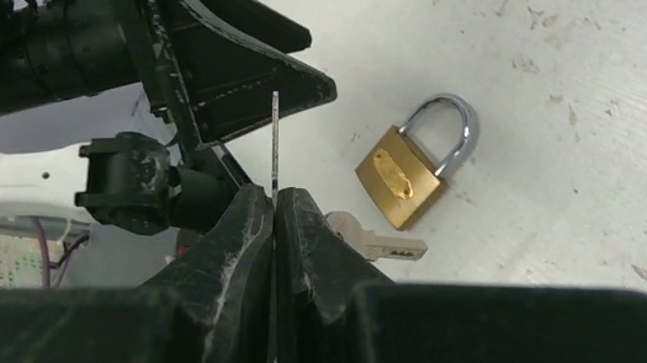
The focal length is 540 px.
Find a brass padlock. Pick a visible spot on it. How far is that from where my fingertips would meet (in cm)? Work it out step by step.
Where the fingertips would meet: at (273, 195), depth ≈ 14.9 cm
Brass padlock: at (398, 174), depth ≈ 40.2 cm
Ahead = object depth − fingertip depth = 40.2 − 14.9 = 25.3 cm
Right of the fingertips ≈ 8.9 cm
Down from the fingertips ≈ 1.5 cm
Straight-line distance = √(ahead² + right² + down²) = √(25.3² + 8.9² + 1.5²) = 26.9 cm
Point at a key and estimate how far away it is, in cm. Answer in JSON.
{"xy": [406, 247], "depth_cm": 38.2}
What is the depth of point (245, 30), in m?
0.368
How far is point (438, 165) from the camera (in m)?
0.395
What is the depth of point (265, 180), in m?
0.544
